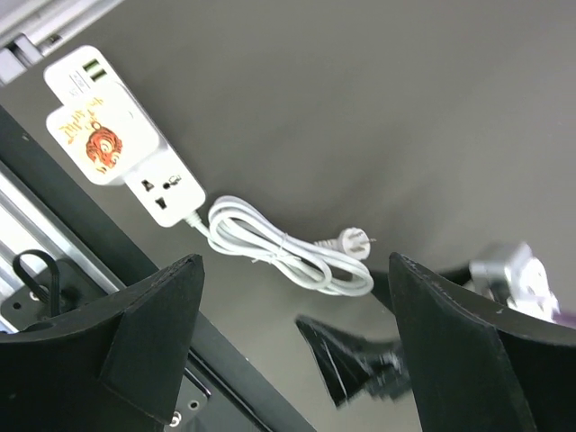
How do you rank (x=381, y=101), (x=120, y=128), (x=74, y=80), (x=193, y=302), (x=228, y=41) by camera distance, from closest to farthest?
(x=193, y=302) → (x=120, y=128) → (x=74, y=80) → (x=228, y=41) → (x=381, y=101)

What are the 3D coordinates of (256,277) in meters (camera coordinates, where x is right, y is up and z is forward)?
(-0.037, -0.063, 0.361)

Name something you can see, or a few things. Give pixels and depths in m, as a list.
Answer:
- white socket block [117,135]: 0.241 m
- dark mat [360,90]: 0.369 m

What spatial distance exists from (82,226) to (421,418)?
0.338m

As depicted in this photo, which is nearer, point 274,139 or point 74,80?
point 74,80

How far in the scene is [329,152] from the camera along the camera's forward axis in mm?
367

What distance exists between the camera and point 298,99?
1.165 ft

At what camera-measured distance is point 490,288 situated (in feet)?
0.688

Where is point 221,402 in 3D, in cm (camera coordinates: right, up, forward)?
(-7.3, -19.3, 36.2)

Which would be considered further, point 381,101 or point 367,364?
point 381,101

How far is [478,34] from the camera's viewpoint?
39.4 cm

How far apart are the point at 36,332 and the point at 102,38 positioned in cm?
32.7

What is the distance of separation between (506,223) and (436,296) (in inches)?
15.54

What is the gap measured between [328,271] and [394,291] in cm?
19.9

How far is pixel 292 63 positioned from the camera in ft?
1.151

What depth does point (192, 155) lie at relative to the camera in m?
0.337

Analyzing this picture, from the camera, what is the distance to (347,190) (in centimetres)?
37.5

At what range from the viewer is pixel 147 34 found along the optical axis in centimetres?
31.9
